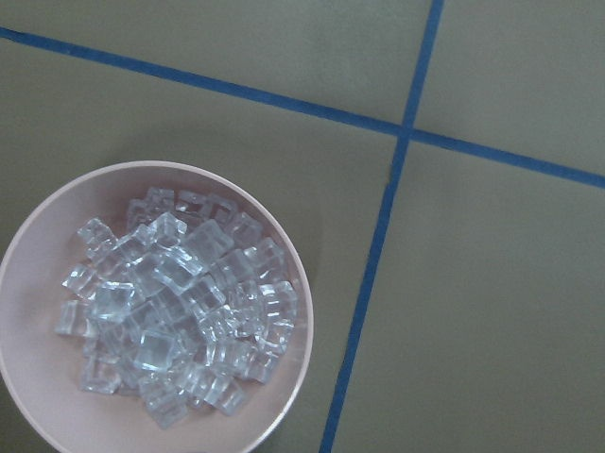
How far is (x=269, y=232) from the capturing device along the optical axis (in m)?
0.31

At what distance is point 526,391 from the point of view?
37.2 centimetres

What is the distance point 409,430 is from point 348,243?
0.17 meters

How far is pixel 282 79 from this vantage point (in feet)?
1.21

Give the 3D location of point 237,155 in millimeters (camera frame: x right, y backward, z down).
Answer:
(-56, -369, -59)

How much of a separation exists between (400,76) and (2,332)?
34.8cm

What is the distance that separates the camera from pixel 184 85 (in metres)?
0.37

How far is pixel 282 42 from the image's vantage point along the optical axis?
36.7cm

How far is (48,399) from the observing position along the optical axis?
29.7cm

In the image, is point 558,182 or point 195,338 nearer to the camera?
point 195,338

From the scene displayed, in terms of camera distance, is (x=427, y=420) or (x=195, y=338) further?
(x=427, y=420)

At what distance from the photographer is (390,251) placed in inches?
14.57

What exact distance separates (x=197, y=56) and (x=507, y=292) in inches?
12.96

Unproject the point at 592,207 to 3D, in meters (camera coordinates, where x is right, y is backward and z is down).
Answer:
(0.244, -0.369, -0.015)

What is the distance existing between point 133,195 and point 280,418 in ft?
0.61

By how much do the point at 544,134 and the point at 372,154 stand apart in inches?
5.72

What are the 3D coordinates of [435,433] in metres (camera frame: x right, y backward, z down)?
(0.112, -0.373, 0.178)

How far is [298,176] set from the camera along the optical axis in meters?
0.37

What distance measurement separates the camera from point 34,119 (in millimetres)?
369

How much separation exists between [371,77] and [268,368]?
0.818 feet

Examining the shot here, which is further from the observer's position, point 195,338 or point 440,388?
point 440,388
